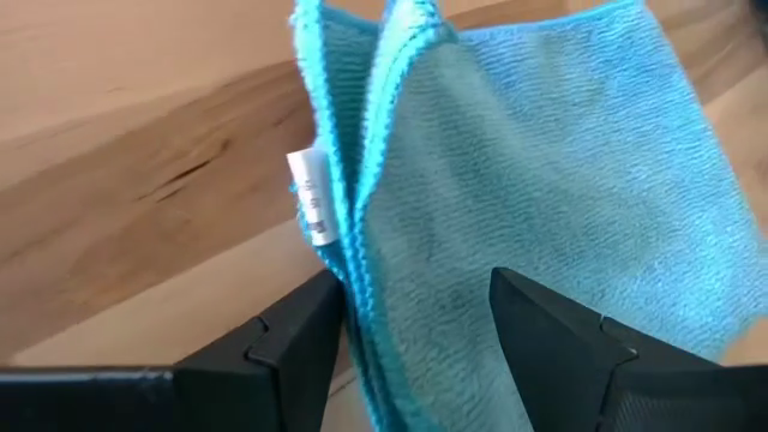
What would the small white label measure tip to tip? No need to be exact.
24mm
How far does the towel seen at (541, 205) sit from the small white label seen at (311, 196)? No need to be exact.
83mm
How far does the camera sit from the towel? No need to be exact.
135mm
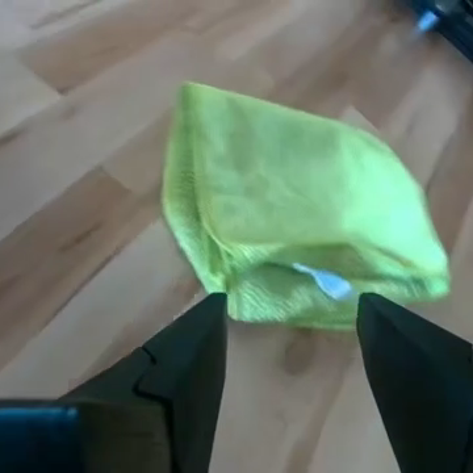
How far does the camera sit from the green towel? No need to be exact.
270mm
